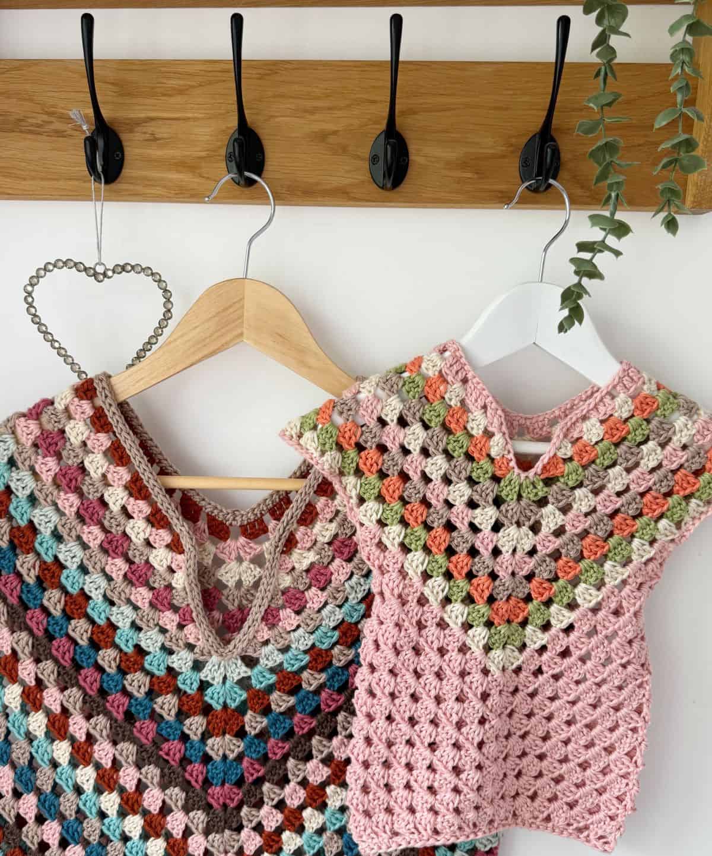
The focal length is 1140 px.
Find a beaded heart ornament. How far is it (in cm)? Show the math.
Position in the image: (98, 277)
Edges: (25, 302), (172, 308)
Apparent size = sqrt((172 - 25)**2 + (308 - 302)**2) = 147 px
Physical size ~ 11.7 cm
Depth = focal length * physical size / apparent size = 1140 * 11.7 / 147 = 90.7 cm
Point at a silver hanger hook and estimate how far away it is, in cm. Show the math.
Position in the image: (261, 227)
Edges: (235, 172), (246, 278)
Apparent size = sqrt((246 - 235)**2 + (278 - 172)**2) = 107 px
Physical size ~ 8.2 cm
Depth = focal length * physical size / apparent size = 1140 * 8.2 / 107 = 87.4 cm
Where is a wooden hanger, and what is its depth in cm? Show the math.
Position in the image: (226, 331)
Edges: (172, 485), (273, 198)
Apparent size = sqrt((273 - 172)**2 + (485 - 198)**2) = 304 px
Physical size ~ 23.2 cm
Depth = focal length * physical size / apparent size = 1140 * 23.2 / 304 = 87.0 cm
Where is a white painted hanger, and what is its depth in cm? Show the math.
Position in the image: (537, 328)
Edges: (521, 184), (544, 451)
Apparent size = sqrt((544 - 521)**2 + (451 - 184)**2) = 268 px
Physical size ~ 20.0 cm
Depth = focal length * physical size / apparent size = 1140 * 20.0 / 268 = 85.1 cm
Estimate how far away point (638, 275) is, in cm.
93.9
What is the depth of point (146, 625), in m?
0.88
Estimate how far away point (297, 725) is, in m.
0.88
